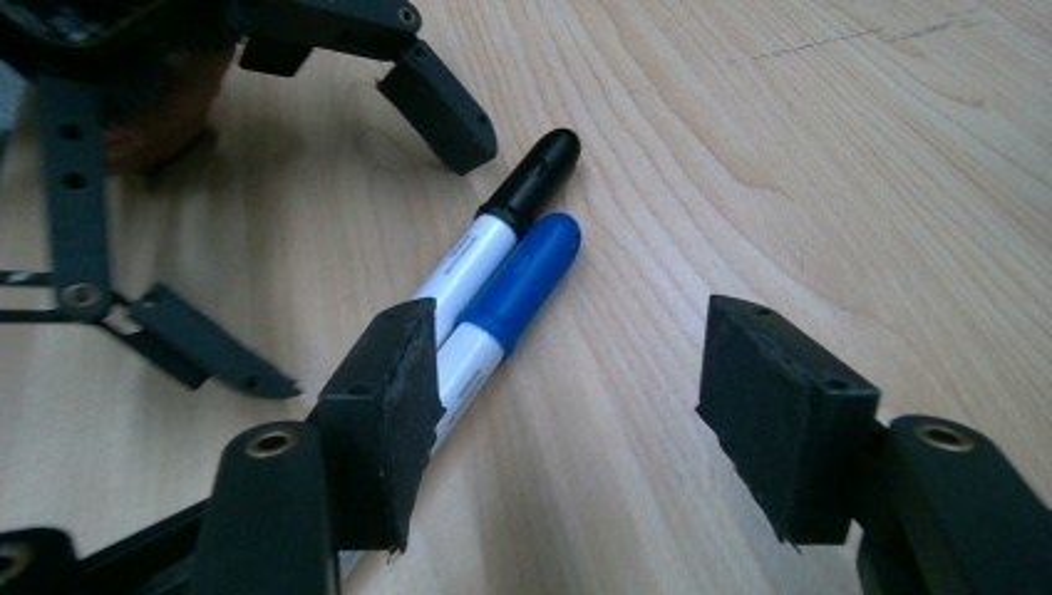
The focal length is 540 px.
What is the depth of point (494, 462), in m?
0.134
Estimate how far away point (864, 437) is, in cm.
6.9
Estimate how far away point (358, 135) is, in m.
0.200
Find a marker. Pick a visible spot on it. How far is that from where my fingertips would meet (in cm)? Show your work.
Where the fingertips would meet: at (567, 329), depth ≈ 11.2 cm
Marker: at (504, 216), depth ≈ 15.7 cm
Forward = object depth - fingertip depth = 15.7 - 11.2 = 4.5 cm
Right of the fingertips ≈ -1.5 cm
Down from the fingertips ≈ -3.0 cm
Straight-line distance = sqrt(forward^2 + right^2 + down^2) = sqrt(4.5^2 + (-1.5)^2 + (-3.0)^2) = 5.6 cm
